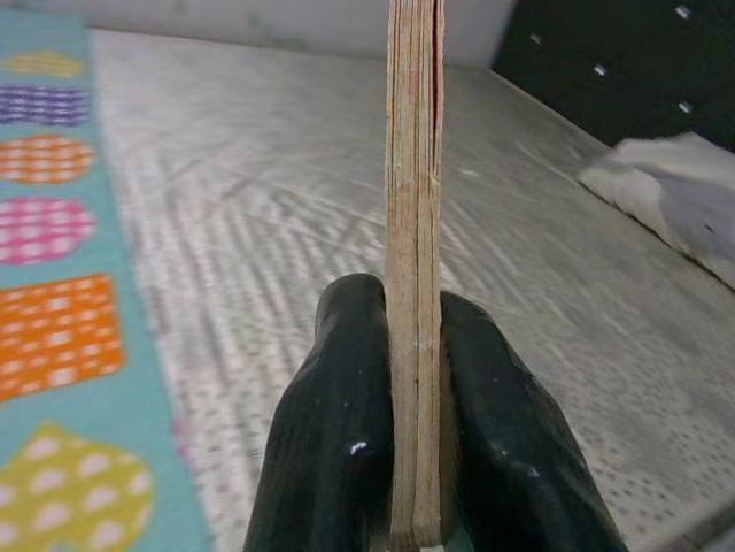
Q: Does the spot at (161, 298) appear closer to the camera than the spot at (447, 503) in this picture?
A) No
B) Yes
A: A)
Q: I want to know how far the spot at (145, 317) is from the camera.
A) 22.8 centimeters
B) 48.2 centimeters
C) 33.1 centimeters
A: B)
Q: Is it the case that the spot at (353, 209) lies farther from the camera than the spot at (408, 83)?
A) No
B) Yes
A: B)
